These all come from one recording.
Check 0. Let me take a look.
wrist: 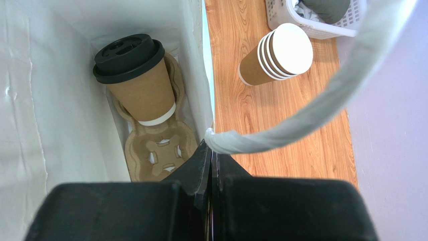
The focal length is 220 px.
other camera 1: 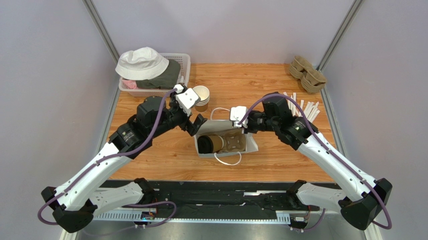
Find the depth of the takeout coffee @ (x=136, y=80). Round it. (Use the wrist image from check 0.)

about 24 cm

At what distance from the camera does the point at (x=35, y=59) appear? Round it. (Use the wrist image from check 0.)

about 18 cm

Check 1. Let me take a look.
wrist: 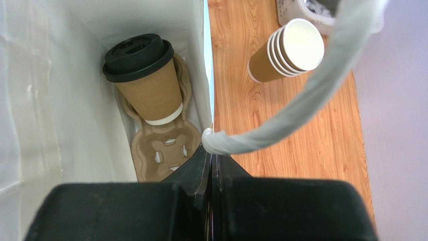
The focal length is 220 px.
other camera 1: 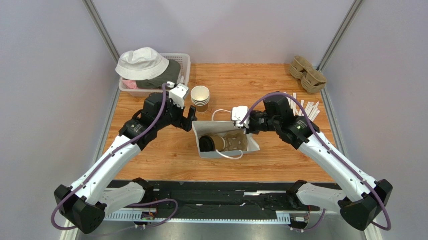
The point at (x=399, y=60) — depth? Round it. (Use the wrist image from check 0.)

about 49 cm

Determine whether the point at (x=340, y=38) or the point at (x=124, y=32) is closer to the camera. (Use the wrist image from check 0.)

the point at (x=124, y=32)

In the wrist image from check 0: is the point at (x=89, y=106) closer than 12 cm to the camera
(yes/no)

no

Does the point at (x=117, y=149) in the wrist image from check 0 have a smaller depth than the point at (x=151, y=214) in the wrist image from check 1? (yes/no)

no

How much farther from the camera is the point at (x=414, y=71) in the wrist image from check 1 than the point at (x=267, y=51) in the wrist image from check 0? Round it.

12 cm

